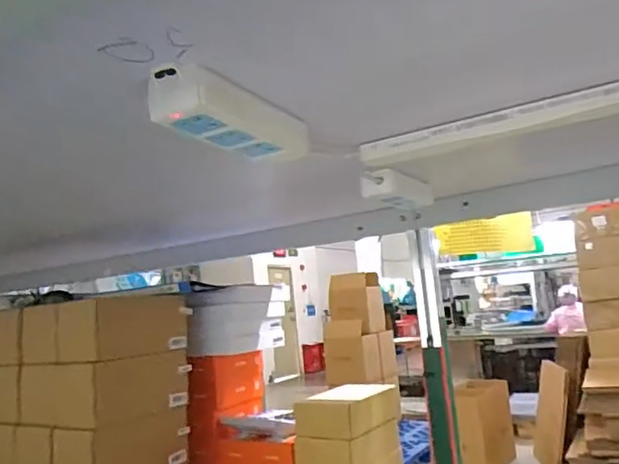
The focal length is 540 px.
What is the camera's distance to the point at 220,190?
135.9 cm

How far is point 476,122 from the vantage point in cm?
56.4

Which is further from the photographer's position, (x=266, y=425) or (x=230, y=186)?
(x=230, y=186)

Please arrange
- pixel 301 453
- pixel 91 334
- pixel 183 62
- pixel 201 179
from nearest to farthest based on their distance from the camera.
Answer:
pixel 183 62, pixel 91 334, pixel 301 453, pixel 201 179

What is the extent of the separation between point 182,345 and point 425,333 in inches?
18.42

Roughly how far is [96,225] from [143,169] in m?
0.171

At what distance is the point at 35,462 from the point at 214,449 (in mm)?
306

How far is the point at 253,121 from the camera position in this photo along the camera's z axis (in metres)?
0.456

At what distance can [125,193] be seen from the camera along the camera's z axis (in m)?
1.190

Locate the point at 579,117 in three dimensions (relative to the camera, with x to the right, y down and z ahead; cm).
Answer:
(26.4, -11.2, 53.1)

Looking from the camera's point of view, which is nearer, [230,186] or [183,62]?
[183,62]

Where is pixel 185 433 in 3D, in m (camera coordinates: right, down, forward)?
(-0.230, 0.374, 1.006)

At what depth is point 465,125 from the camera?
1.857ft

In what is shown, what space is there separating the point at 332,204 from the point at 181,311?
2.037 ft

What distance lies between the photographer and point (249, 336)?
3.758 ft

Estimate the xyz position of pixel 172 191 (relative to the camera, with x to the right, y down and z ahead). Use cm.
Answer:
(-31.9, -9.4, 127.2)

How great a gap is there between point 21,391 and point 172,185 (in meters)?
0.528

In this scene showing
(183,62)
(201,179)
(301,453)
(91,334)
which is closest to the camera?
(183,62)

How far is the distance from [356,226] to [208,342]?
0.372 meters

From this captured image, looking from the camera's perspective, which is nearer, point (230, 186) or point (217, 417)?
point (217, 417)

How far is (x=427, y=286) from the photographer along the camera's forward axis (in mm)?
1078

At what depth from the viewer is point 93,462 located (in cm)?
83.9

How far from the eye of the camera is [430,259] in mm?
1078
